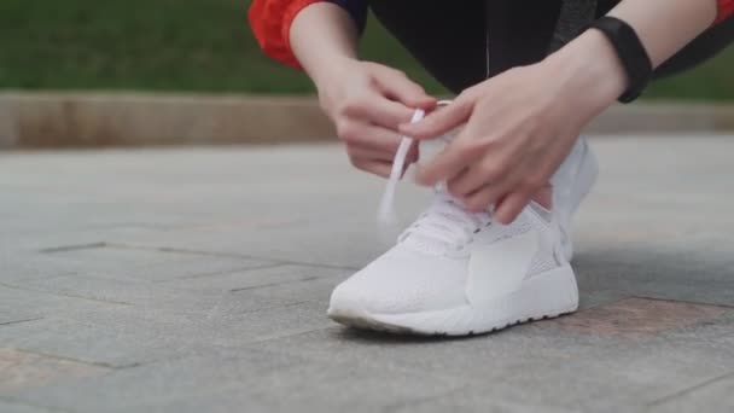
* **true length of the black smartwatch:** 0.07 metres
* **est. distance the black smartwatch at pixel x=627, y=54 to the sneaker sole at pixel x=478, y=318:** 0.26 metres
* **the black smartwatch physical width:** 0.02 metres
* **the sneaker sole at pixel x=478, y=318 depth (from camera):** 1.52 metres
